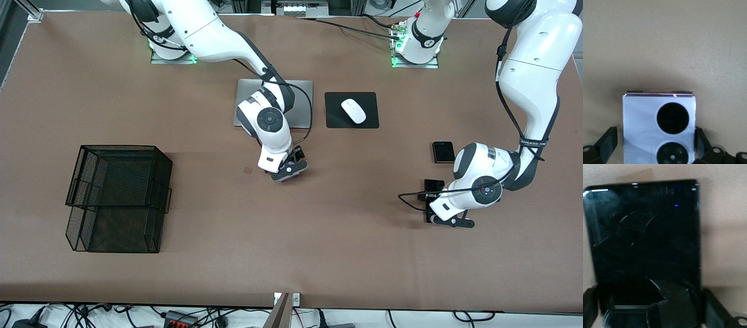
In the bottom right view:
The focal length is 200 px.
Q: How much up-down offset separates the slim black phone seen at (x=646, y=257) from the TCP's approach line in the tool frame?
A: up by 4.1 cm
